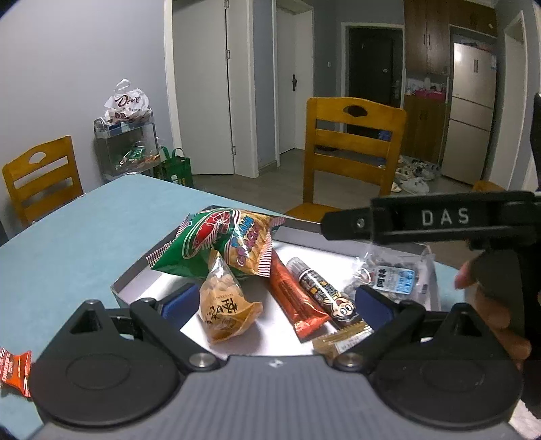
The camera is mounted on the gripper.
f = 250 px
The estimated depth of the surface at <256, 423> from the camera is 0.04 meters.
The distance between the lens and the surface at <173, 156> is 1.51 meters.
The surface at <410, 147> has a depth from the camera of 2.96 meters.
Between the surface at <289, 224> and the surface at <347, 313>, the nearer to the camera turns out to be the surface at <347, 313>.
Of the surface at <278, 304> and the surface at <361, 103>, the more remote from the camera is the surface at <361, 103>.
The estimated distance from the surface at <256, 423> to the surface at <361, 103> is 1.07 meters.
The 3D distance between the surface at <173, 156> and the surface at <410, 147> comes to 2.98 meters.
